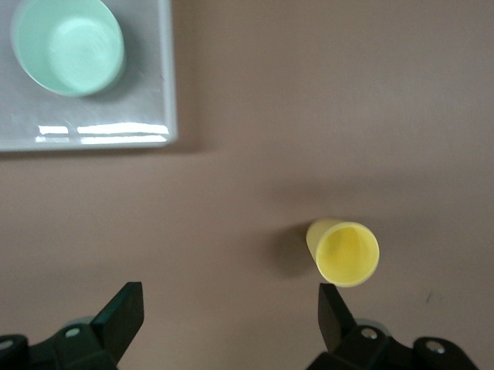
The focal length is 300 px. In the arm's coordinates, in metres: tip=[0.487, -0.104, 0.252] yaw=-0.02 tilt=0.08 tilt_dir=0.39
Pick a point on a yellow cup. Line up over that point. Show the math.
Yellow cup: pixel (357, 248)
Where the gripper would land: (228, 222)
Error right in the picture: about 0.165 m
Error up in the picture: about -0.031 m
Picture right, in the arm's axes = (cos(yaw), sin(yaw)) = (cos(-0.02), sin(-0.02)) = (1.000, -0.020)
Picture up, in the arm's axes = (-sin(yaw), cos(yaw)) = (0.020, 1.000)
Move = error right * picture right + error up * picture up = 0.165 * (1.000, -0.020) + (-0.031) * (0.020, 1.000) = (0.164, -0.034) m
Target = tip + move = (0.487, -0.104) + (0.164, -0.034) = (0.651, -0.138) m
Distance to move = sqrt(0.164^2 + (-0.034)^2) = 0.167 m
Lined up before moving (within 0.02 m)? 0.167 >= 0.02, so no
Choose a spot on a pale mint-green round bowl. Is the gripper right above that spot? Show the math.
Pale mint-green round bowl: pixel (67, 42)
Where the gripper would land: (228, 222)
Error right in the picture: about -0.202 m
Error up in the picture: about 0.242 m
Picture right, in the arm's axes = (cos(yaw), sin(yaw)) = (cos(-0.02), sin(-0.02)) = (1.000, -0.020)
Picture up, in the arm's axes = (-sin(yaw), cos(yaw)) = (0.020, 1.000)
Move = error right * picture right + error up * picture up = -0.202 * (1.000, -0.020) + 0.242 * (0.020, 1.000) = (-0.197, 0.246) m
Target = tip + move = (0.487, -0.104) + (-0.197, 0.246) = (0.290, 0.142) m
Distance to move = sqrt((-0.197)^2 + 0.246^2) = 0.315 m
Lined up (within 0.02 m)? 0.315 >= 0.02, so no
